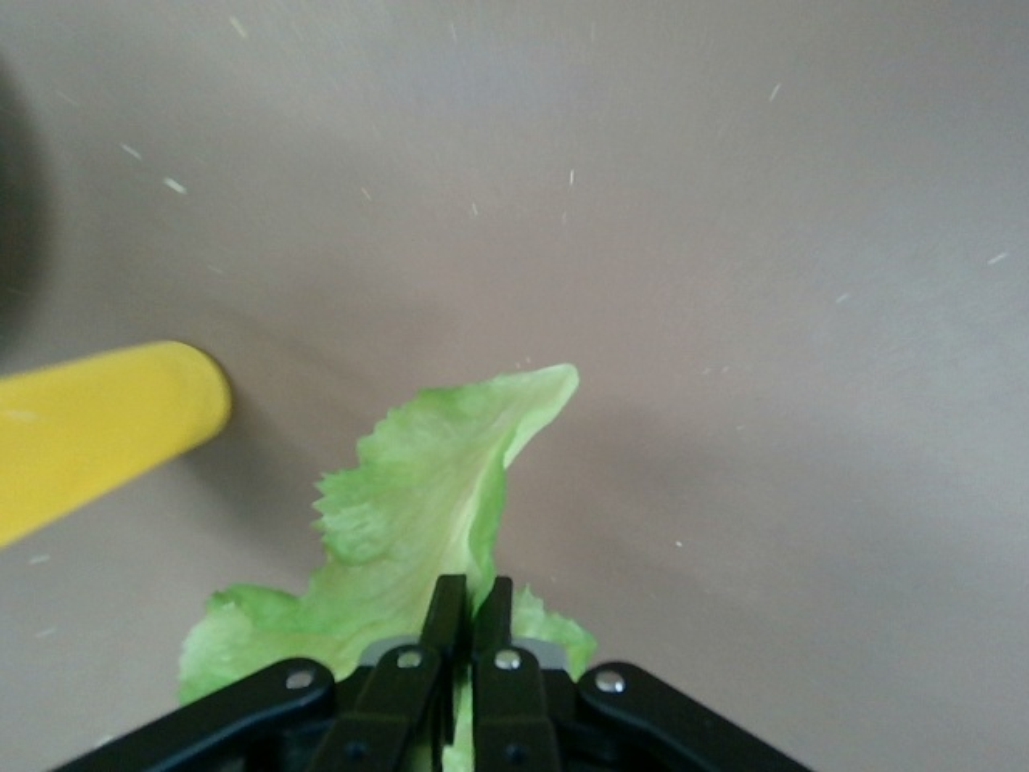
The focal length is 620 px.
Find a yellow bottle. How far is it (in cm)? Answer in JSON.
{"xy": [90, 422], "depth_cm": 20.2}
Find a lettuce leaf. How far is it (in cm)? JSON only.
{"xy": [412, 515], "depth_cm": 16.7}
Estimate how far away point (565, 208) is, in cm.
24.2
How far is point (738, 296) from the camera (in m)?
0.24
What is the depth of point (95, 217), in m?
0.27
